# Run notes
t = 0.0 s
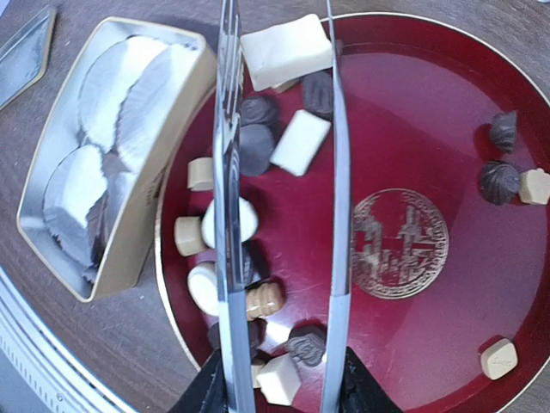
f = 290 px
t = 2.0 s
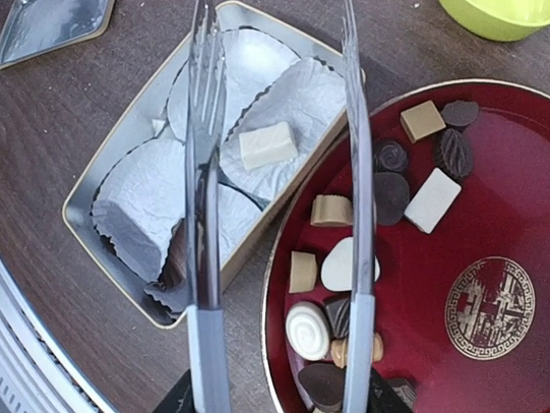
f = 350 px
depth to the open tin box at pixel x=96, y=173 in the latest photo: 8.5 in
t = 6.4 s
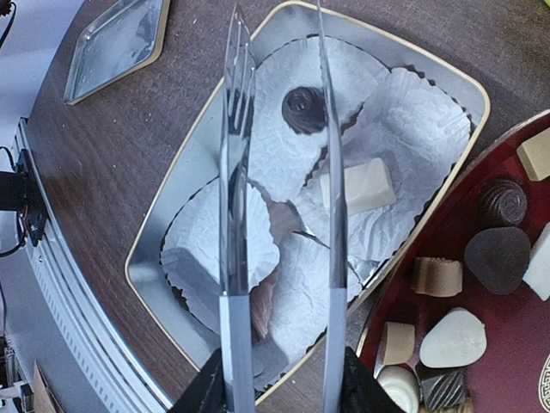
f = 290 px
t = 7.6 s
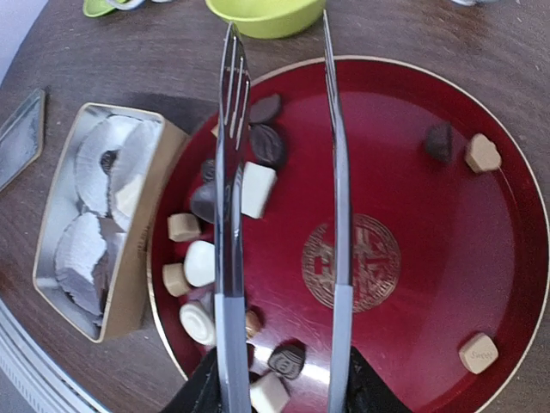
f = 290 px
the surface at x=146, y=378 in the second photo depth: 9.0 in
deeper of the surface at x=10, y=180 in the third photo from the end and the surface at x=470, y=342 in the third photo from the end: The surface at x=10, y=180 in the third photo from the end
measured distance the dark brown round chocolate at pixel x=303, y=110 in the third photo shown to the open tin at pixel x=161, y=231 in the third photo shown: 4.5 in
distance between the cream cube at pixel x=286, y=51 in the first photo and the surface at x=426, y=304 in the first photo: 6.6 in
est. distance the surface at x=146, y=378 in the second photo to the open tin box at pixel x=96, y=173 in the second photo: 6.2 in
